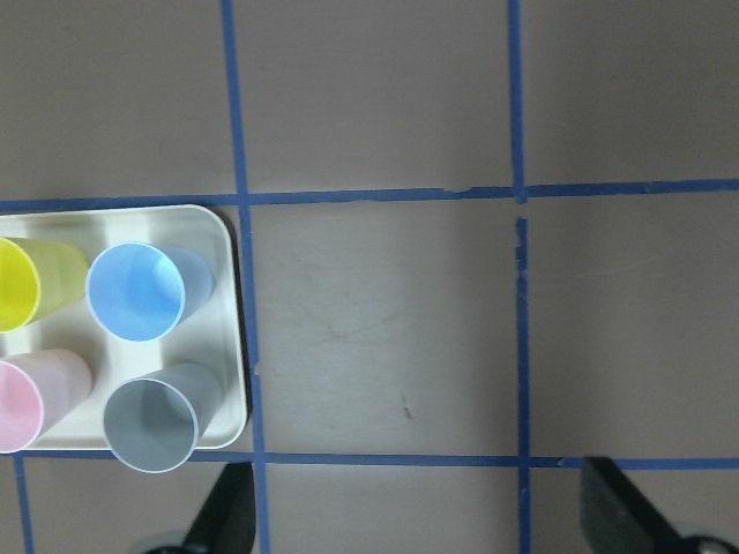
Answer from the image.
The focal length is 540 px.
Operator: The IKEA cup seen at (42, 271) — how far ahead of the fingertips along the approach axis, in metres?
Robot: around 0.258 m
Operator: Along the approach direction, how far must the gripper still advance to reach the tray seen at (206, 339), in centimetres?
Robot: around 32.4 cm
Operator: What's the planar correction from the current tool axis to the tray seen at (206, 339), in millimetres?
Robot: 167 mm left / 35 mm down
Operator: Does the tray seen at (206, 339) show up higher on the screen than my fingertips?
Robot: yes
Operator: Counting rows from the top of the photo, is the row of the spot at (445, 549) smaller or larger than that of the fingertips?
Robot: larger
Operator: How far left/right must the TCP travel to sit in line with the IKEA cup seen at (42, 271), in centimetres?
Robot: 27.1 cm left
